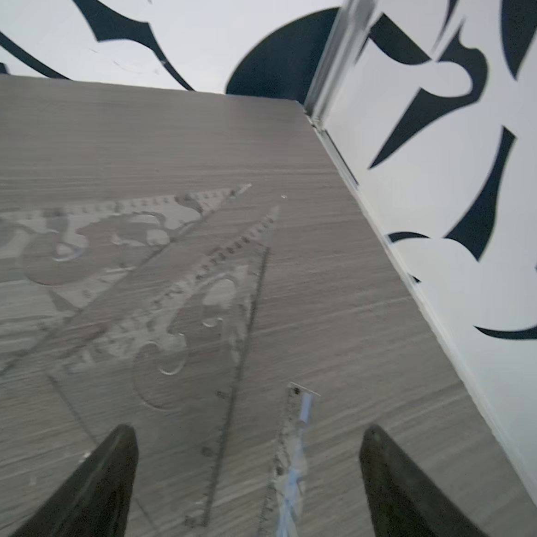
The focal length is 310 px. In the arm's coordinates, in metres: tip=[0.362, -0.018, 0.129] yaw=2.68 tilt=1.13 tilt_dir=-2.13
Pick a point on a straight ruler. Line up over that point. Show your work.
Straight ruler: pixel (292, 439)
Going straight down, the gripper lands at: (218, 479)
Offset right in the image ≈ 0.048 m
Offset up in the image ≈ 0.023 m
Image right, in the arm's axes = (cos(yaw), sin(yaw)) = (cos(2.68), sin(2.68)) = (-0.895, 0.445)
Image up, in the arm's axes = (-sin(yaw), cos(yaw)) = (-0.445, -0.895)
Move = offset right × image right + offset up × image up = 0.048 × (-0.895, 0.445) + 0.023 × (-0.445, -0.895) = (-0.053, 0.001) m
Target = tip + move = (0.362, -0.018) + (-0.053, 0.001) = (0.309, -0.017) m
Length of the move = √((-0.053)² + 0.001²) = 0.053 m
Lined up before moving (within 0.02 m)? 0.053 ≥ 0.02, so no
